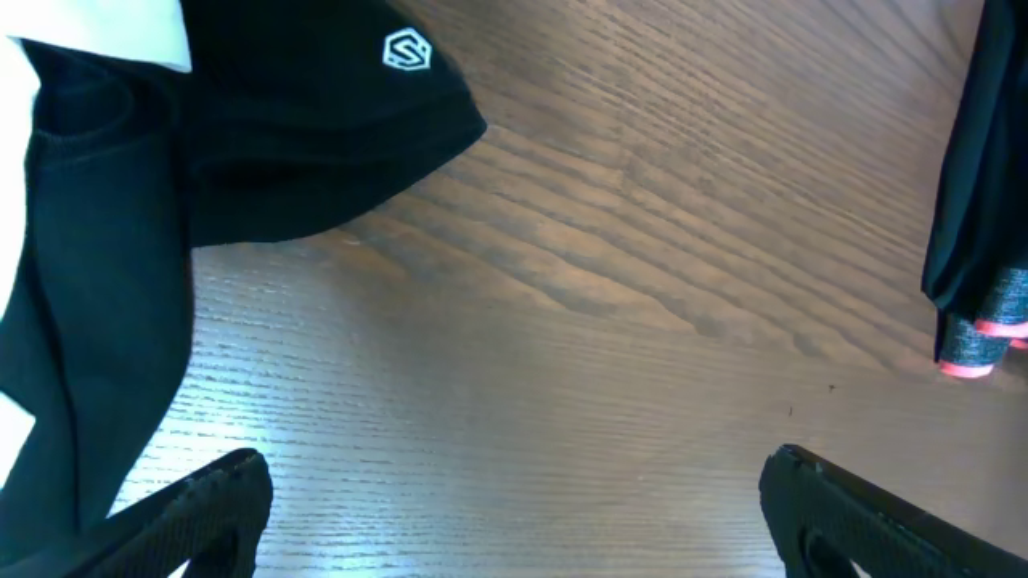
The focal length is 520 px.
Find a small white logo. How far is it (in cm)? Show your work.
Location: (408, 48)
Opposite edges: (384, 46), (432, 52)
Span in the image = √((432 - 384)² + (52 - 46)²) = 48 px
Real span ≈ 1.7 cm
Depth = focal length · real span / span in the image = 520 · 1.7 / 48 = 18.4 cm
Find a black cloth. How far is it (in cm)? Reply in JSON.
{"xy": [251, 150], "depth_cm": 16.8}
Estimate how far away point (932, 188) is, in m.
0.357
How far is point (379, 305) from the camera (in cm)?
21.1
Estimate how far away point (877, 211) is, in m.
0.336
